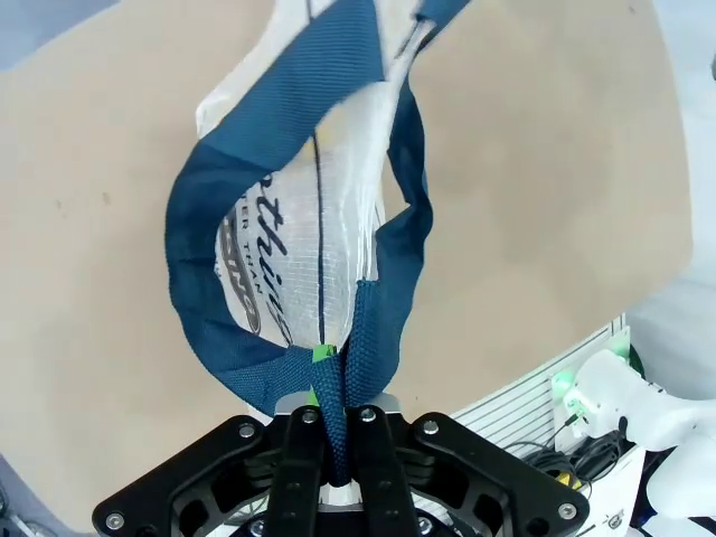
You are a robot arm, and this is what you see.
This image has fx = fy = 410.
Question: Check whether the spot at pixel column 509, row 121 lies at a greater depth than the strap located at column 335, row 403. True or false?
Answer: True

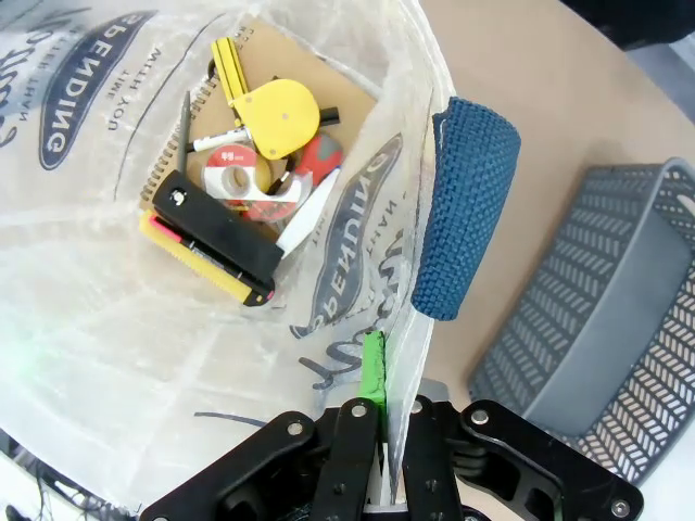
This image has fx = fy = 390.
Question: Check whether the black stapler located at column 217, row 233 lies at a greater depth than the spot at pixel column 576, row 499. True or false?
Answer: True

